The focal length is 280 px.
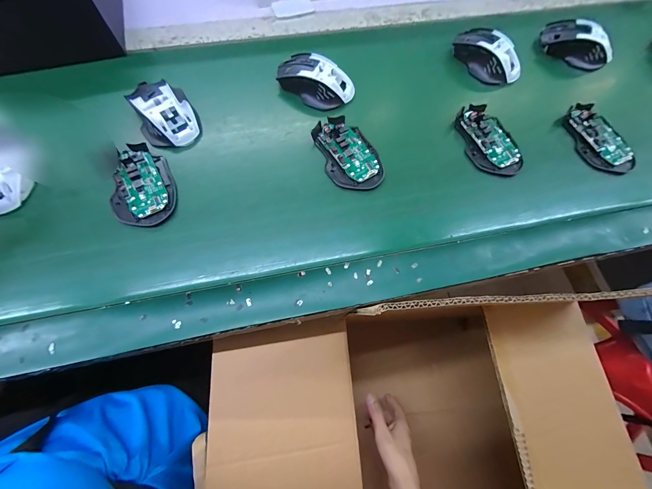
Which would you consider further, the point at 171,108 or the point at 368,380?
the point at 368,380

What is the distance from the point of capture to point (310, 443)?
0.33m

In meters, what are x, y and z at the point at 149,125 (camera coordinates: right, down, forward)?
(-0.231, -0.155, 0.362)

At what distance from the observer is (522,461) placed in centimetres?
31.4

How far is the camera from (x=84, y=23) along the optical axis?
397 mm

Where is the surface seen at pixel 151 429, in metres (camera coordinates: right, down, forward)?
(-0.225, 0.239, 0.357)

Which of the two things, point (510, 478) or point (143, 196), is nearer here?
point (143, 196)

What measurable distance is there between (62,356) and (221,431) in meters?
0.18

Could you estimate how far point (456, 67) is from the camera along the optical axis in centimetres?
45.7

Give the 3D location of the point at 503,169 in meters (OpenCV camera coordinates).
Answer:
(0.239, -0.101, 0.372)

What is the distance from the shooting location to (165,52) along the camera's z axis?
0.45 metres

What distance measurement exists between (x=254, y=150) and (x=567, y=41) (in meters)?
0.54

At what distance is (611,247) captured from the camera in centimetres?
33.8

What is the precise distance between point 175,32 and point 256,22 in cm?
13.4

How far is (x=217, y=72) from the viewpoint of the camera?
445 mm

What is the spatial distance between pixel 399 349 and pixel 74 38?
762mm

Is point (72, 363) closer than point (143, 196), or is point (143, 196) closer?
point (72, 363)

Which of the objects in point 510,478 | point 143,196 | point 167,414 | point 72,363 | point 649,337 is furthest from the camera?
point 649,337

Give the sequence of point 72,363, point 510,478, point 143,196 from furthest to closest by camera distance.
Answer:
point 510,478
point 143,196
point 72,363

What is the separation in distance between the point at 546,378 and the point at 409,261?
0.26m

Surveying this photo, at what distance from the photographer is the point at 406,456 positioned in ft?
1.21

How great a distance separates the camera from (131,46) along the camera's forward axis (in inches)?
17.78

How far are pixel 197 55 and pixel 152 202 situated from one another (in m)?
0.27
